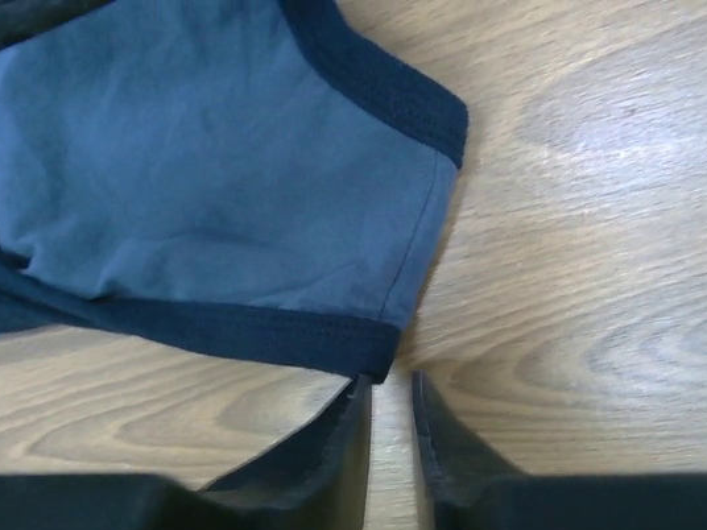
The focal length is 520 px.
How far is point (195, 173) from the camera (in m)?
0.167
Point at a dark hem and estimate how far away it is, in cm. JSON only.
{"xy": [399, 95], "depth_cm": 15.0}
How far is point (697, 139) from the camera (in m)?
0.136
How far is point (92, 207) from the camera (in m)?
0.176
